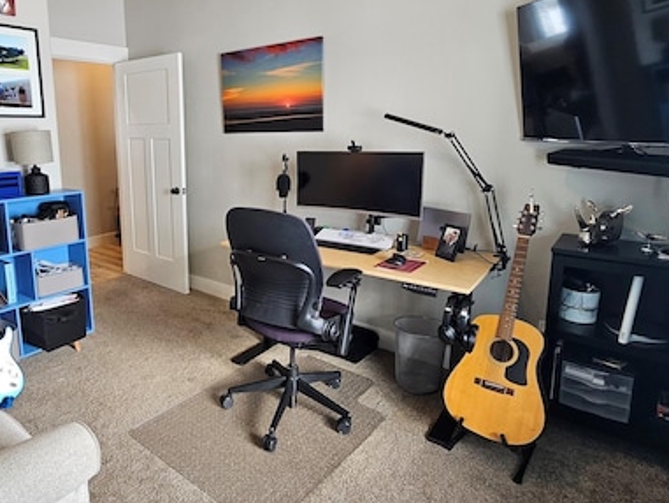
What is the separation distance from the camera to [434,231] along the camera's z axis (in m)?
2.69

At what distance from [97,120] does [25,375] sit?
3410 mm

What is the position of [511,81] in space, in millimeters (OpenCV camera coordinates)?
(855, -865, 2398)

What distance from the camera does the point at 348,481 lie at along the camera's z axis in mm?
1917

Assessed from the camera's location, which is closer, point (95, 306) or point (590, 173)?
point (590, 173)

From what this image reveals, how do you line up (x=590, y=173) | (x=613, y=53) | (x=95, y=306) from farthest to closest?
(x=95, y=306)
(x=590, y=173)
(x=613, y=53)

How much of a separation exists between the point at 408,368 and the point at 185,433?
3.92 feet

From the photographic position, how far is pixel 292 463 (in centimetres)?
196

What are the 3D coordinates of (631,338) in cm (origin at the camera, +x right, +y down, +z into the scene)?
(118, 34, 216)

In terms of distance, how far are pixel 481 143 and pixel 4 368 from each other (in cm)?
272

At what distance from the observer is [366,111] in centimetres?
280

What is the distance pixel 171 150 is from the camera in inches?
133

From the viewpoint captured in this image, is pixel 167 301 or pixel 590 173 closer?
pixel 590 173

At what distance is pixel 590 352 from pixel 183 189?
8.95 feet

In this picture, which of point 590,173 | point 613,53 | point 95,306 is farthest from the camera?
point 95,306

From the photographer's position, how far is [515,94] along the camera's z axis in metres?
2.40

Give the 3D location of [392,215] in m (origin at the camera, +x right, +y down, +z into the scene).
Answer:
(0.29, -0.22, 2.62)

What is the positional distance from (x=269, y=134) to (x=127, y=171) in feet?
4.98

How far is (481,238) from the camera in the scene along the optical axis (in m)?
2.64

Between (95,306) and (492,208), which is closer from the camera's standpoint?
(492,208)

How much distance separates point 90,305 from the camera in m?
2.74

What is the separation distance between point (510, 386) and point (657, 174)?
0.98 meters

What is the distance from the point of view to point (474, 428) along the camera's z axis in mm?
2095
